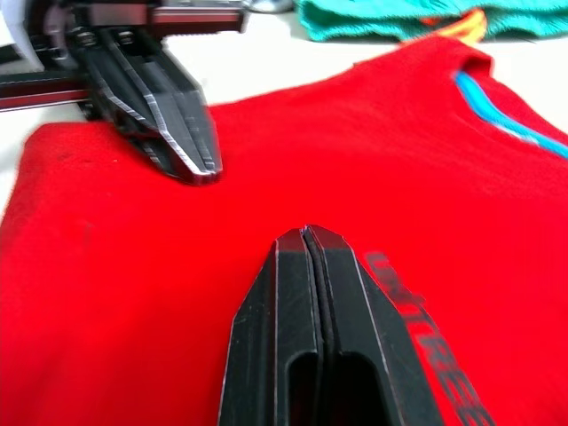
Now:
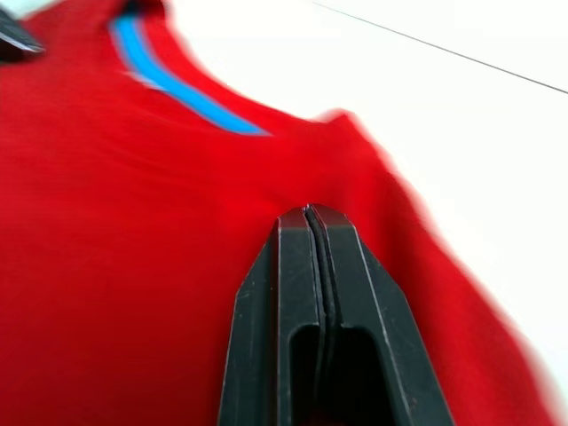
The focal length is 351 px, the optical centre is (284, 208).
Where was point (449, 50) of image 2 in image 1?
out of view
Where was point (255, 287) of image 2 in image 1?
on the gripper
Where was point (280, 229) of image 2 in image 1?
on the gripper
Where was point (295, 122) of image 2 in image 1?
out of view
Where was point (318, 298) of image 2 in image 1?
on the gripper
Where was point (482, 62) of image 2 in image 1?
out of view
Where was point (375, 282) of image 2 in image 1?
on the gripper
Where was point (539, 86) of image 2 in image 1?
out of view
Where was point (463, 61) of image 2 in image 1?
out of view
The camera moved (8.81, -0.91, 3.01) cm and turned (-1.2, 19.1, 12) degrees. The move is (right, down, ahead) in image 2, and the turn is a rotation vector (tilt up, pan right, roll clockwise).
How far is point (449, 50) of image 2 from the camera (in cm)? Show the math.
Same point in image 1: out of view, so can't triangulate
Depth by eye ≈ 22.2 cm
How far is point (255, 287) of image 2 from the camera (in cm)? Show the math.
Same point in image 1: it moves with the camera, so can't triangulate
Depth by eye ≈ 6.3 cm
